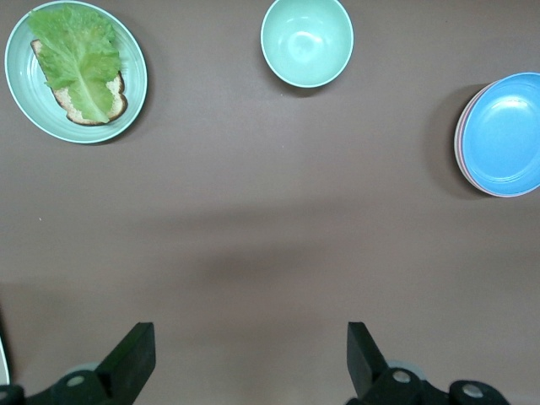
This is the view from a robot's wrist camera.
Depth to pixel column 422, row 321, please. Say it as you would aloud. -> Sixty-two centimetres.
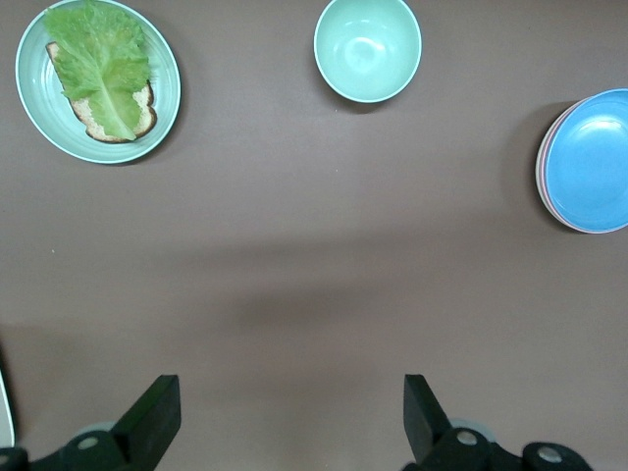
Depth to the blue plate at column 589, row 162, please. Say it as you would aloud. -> Fifty-six centimetres.
